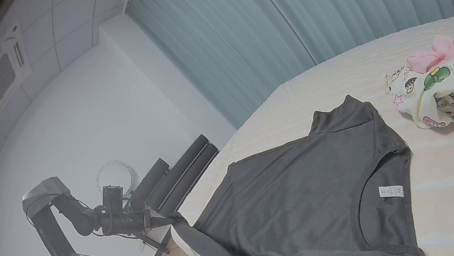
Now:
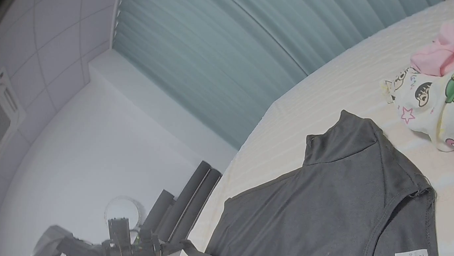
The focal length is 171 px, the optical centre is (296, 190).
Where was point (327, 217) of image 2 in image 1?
[327, 169]
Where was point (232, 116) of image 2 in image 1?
[236, 93]
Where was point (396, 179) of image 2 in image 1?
[383, 141]
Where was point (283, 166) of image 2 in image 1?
[290, 135]
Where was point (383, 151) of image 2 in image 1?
[376, 124]
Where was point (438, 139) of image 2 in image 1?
[417, 118]
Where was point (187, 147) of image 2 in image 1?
[187, 119]
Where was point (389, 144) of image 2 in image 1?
[382, 120]
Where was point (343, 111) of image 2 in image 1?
[347, 96]
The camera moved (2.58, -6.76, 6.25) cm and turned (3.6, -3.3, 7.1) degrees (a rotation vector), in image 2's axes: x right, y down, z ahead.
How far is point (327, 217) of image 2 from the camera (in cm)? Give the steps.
Match in image 1: (327, 169)
Lens distortion: small
Without the rotation = (327, 169) rotated by (-3.6, 3.3, -7.1) degrees = (335, 175)
Parallax in y = 175 - 217 = -42 px
Pixels from centre = 175 - 190 = -15 px
Depth = (focal length × move down - pixels from centre × move ahead) / parallax = (171 × (-6.76) - (-15) × 6.25) / (-42) = (-1155.96 - (-93.75)) / (-42) = -1062.21 / (-42) = 25.3 cm
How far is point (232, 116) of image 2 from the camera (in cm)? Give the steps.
Match in image 1: (236, 93)
Lens distortion: too large to triangulate
Depth ≈ 212.2 cm
